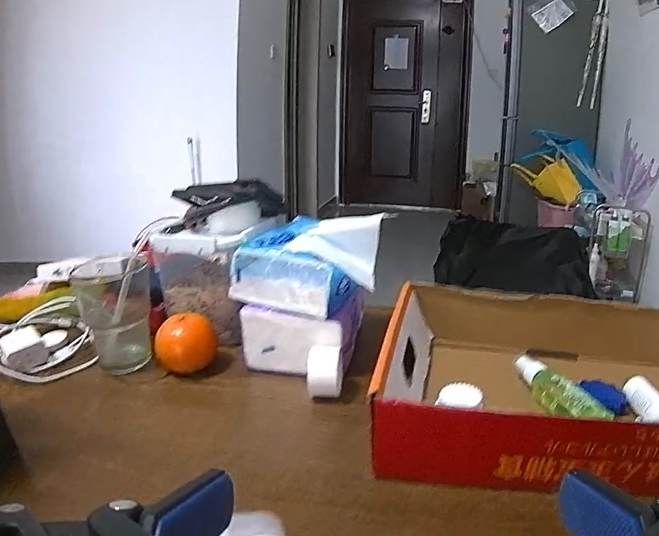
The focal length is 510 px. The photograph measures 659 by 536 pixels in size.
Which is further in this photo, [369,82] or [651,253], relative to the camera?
[369,82]

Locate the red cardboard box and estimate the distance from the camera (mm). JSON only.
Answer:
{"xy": [573, 450], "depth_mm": 299}

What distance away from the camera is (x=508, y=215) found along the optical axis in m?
2.98

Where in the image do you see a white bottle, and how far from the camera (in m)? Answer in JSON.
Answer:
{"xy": [649, 400], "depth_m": 0.375}

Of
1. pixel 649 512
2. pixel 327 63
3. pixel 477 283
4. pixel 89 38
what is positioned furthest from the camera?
pixel 327 63

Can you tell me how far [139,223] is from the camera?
299.2cm

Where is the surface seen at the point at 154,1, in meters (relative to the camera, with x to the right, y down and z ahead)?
(-1.037, -1.552, 2.556)

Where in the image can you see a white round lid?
[460,396]

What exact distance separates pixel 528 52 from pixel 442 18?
1908 mm

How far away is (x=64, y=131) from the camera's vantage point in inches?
114.91

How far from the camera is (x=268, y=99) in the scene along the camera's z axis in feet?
10.33

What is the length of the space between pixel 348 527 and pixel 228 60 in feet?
8.83

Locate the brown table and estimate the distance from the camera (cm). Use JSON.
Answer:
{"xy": [332, 460], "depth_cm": 37.0}

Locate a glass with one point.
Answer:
[116, 316]

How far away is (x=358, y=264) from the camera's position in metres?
0.51

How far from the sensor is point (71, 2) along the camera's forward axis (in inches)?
104.27

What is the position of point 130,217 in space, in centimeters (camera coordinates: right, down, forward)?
(-121.8, -33.5, 298.9)

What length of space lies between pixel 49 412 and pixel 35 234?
3.34 metres

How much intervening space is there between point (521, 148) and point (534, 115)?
22.1 cm

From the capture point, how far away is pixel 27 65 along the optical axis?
9.323 feet

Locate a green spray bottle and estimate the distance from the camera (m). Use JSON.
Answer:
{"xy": [563, 391], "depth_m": 0.393}

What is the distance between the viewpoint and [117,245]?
307.6 centimetres

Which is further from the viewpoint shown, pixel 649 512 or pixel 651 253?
pixel 651 253
